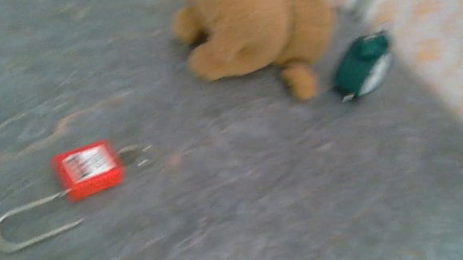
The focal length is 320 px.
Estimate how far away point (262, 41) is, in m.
0.398
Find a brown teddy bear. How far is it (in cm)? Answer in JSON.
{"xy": [249, 24], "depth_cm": 36.2}
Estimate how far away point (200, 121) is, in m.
0.372
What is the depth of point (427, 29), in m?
0.666
